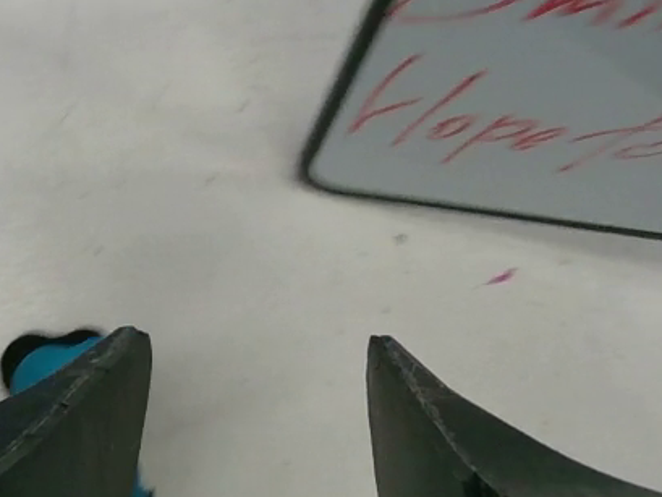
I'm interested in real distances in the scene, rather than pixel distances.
<question>Straight-line distance, the spot at (57,321) to the spot at (602,240)?</question>
<answer>Roughly 0.267 m</answer>
<question>Please compare the spot at (523,138) and the spot at (13,467) and say which is nearer to the camera.</question>
<answer>The spot at (13,467)</answer>
<question>Determine the distance from the spot at (235,63) to the spot at (33,208).</question>
<answer>Roughly 0.101 m</answer>
<question>At what distance from the camera does the spot at (57,321) appear?</question>
<answer>Roughly 0.235 m</answer>
<question>does the camera sit more than 0.15 m from the spot at (602,240)
(yes/no)</question>
<answer>Yes</answer>
<question>Tell which is farther away: the spot at (235,63) or the spot at (33,208).</question>
<answer>The spot at (235,63)</answer>
